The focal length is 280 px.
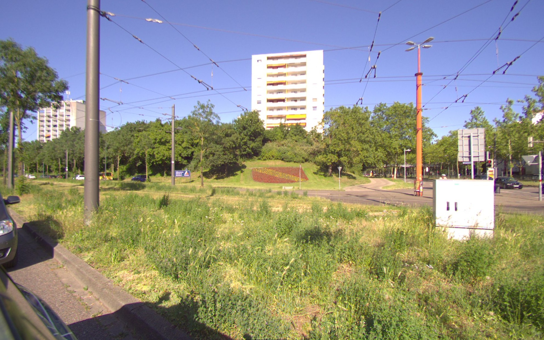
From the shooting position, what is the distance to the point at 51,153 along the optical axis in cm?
5731

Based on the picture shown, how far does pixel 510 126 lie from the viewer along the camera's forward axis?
37.3 metres

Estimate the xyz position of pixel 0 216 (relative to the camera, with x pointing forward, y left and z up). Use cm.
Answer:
(440, 416, -72)

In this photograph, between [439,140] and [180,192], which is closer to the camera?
[180,192]

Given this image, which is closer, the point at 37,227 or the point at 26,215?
the point at 37,227

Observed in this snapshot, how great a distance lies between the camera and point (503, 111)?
44837 mm

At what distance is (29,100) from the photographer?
1617 cm

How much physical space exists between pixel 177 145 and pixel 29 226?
5365cm

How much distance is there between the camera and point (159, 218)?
8893 millimetres

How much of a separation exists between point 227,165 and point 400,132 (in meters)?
43.8

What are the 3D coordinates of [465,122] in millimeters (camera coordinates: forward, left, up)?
(55666, -38874, 8971)

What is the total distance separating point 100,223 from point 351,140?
151 ft

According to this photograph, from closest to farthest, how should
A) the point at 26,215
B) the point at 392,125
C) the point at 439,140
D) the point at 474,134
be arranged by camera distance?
1. the point at 26,215
2. the point at 474,134
3. the point at 392,125
4. the point at 439,140

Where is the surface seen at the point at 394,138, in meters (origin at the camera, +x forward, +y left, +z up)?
(70.48, -31.53, 7.29)

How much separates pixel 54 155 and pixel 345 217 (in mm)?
66108

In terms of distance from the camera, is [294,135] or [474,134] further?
[294,135]

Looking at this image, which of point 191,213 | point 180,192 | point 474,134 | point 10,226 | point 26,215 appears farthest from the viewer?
point 474,134

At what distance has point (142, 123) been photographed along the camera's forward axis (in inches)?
2444

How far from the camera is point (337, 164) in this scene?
2080 inches

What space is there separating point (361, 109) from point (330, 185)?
3988cm

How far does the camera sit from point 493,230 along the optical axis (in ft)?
20.4

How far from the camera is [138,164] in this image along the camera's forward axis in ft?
196

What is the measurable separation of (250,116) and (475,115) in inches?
1697
